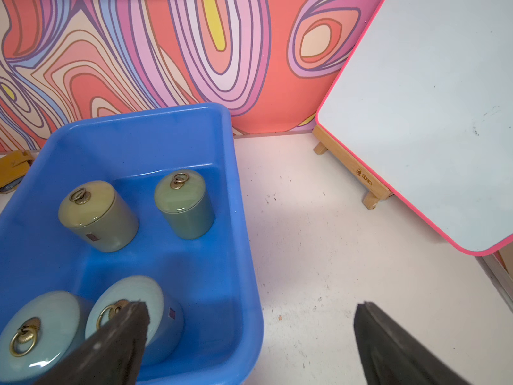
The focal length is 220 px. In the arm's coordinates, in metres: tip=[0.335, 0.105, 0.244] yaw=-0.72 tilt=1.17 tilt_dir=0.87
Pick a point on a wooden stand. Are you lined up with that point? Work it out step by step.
Wooden stand: pixel (379, 193)
Going straight down, the gripper lands at: (261, 351)
Gap right in the image ≈ 0.202 m
Gap up in the image ≈ 0.216 m
Image right, in the arm's axes = (cos(yaw), sin(yaw)) = (cos(-0.72), sin(-0.72)) = (0.752, -0.659)
Image up, in the arm's axes = (-sin(yaw), cos(yaw)) = (0.659, 0.752)
Move = gap right * image right + gap up * image up = 0.202 * (0.752, -0.659) + 0.216 * (0.659, 0.752) = (0.294, 0.029) m
Goal = tip + move = (0.335, 0.105) + (0.294, 0.029) = (0.629, 0.134) m
Length of the move = sqrt(0.294^2 + 0.029^2) = 0.295 m
Lined up (within 0.02 m)? 0.295 >= 0.02, so no
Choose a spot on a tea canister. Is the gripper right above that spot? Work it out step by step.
Tea canister: pixel (95, 213)
Going straight down, the gripper lands at: (261, 351)
Gap right in the image ≈ -0.242 m
Gap up in the image ≈ 0.158 m
Image right, in the arm's axes = (cos(yaw), sin(yaw)) = (cos(-0.72), sin(-0.72)) = (0.752, -0.659)
Image up, in the arm's axes = (-sin(yaw), cos(yaw)) = (0.659, 0.752)
Move = gap right * image right + gap up * image up = -0.242 * (0.752, -0.659) + 0.158 * (0.659, 0.752) = (-0.078, 0.278) m
Goal = tip + move = (0.335, 0.105) + (-0.078, 0.278) = (0.257, 0.383) m
Length of the move = sqrt((-0.078)^2 + 0.278^2) = 0.289 m
Lined up (within 0.02 m)? 0.289 >= 0.02, so no
